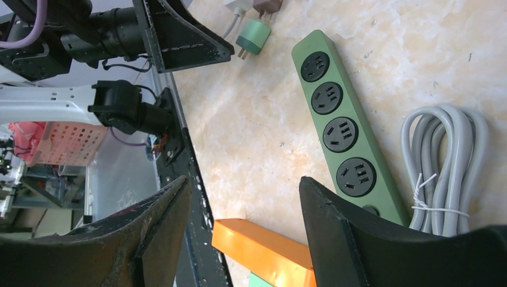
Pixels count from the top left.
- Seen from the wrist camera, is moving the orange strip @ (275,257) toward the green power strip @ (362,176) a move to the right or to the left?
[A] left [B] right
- B
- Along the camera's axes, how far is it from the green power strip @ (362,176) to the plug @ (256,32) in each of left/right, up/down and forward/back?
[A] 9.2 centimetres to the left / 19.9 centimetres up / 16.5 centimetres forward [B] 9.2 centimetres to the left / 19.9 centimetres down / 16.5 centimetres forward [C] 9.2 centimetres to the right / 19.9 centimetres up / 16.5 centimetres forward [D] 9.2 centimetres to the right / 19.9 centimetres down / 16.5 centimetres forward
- A
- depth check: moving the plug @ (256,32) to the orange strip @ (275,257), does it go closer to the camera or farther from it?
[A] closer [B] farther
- A
